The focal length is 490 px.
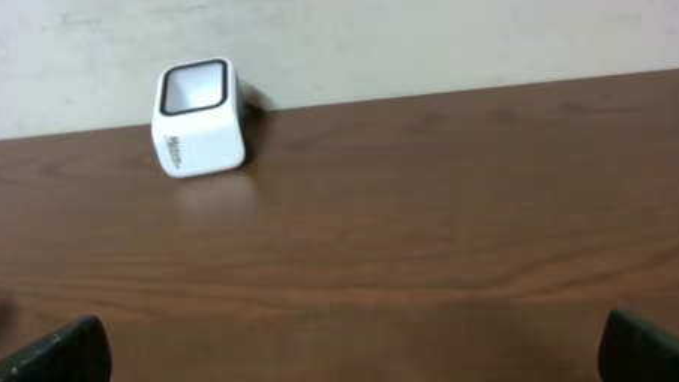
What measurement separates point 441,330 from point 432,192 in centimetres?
14.8

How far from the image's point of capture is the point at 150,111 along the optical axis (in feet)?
2.108

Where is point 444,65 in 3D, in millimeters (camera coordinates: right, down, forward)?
(124, -148, 567)

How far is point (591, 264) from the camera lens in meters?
0.315

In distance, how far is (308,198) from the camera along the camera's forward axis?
437 mm

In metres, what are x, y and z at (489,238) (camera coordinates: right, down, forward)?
(0.109, 0.035, 0.352)

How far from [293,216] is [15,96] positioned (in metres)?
0.481

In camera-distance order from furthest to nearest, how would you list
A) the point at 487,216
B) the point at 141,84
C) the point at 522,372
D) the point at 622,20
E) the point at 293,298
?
the point at 141,84 → the point at 622,20 → the point at 487,216 → the point at 293,298 → the point at 522,372

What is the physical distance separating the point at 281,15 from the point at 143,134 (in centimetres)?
23.2

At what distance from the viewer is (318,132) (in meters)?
0.544

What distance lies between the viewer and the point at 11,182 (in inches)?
22.40

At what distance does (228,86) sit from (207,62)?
56 mm

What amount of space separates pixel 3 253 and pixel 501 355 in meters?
0.432

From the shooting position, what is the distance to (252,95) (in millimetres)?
614

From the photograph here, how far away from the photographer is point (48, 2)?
0.578 metres

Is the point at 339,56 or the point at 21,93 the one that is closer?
the point at 339,56

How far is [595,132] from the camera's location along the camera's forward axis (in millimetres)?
449

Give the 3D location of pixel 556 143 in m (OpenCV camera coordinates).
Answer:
(0.202, -0.045, 0.445)

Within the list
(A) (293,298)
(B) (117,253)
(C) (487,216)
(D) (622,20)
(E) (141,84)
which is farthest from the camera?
(E) (141,84)

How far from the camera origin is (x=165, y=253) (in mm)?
403

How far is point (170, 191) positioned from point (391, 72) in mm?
287

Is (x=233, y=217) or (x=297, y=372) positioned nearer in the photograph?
(x=297, y=372)

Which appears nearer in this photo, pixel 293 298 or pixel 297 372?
pixel 297 372
